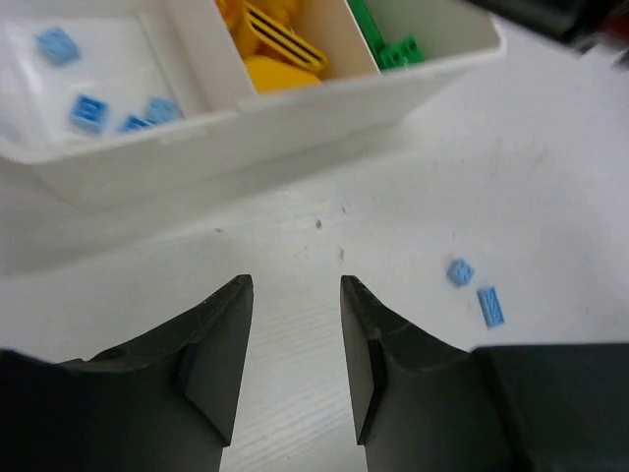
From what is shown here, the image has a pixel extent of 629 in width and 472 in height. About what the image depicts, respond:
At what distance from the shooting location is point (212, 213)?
0.803ft

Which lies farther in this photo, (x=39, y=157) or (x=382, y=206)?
(x=382, y=206)

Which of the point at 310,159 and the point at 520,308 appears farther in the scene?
the point at 520,308

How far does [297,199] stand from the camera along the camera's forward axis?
271 mm

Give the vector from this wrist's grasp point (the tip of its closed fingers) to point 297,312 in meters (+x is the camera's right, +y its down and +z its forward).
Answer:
(-0.007, 0.030, 0.103)

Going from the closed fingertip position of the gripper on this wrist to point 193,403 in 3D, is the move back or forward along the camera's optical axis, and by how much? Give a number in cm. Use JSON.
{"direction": "back", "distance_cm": 7.0}

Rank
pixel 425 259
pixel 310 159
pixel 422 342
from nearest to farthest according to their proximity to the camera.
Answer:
1. pixel 422 342
2. pixel 310 159
3. pixel 425 259

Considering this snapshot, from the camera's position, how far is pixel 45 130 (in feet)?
0.706

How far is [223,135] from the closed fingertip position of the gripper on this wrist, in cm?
8.2

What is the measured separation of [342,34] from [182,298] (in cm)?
19.5

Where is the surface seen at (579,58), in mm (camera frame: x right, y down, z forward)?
(323, -225, 467)

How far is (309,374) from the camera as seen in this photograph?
0.245 meters

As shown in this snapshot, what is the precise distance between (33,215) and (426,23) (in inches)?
11.49

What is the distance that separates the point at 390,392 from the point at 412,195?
0.267 m

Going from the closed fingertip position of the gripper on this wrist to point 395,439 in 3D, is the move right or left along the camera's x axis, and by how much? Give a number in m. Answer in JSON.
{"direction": "right", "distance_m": 0.019}

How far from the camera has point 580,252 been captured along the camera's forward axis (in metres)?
0.381

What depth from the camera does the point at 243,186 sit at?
257mm

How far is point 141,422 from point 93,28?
268 mm

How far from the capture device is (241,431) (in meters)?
0.222

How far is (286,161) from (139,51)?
0.118 metres

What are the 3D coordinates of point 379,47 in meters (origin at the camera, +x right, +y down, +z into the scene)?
(0.049, -0.151, 0.298)

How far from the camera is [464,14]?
10.36 inches

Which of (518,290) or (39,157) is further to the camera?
(518,290)

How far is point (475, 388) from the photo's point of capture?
0.036 meters

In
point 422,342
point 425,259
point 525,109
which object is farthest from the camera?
point 525,109

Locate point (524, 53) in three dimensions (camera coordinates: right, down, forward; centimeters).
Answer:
(23.1, -20.9, 42.3)
